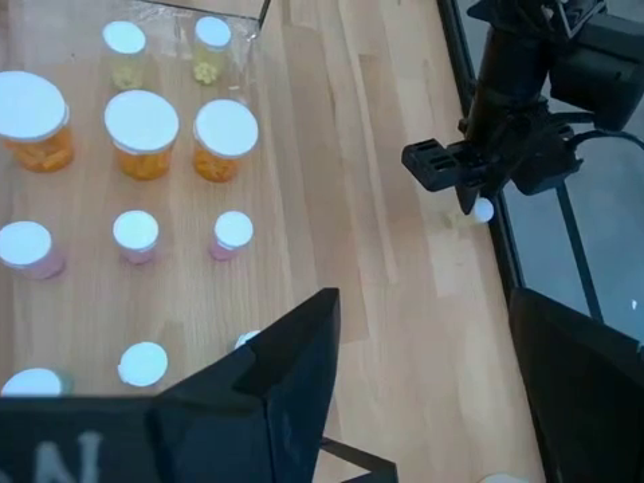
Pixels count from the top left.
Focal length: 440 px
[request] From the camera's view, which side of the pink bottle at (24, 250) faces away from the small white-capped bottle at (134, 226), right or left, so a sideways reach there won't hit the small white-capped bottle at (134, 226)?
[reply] left
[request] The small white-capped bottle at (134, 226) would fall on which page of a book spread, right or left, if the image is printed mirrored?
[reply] right
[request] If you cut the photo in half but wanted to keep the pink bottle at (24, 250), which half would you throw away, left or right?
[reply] right
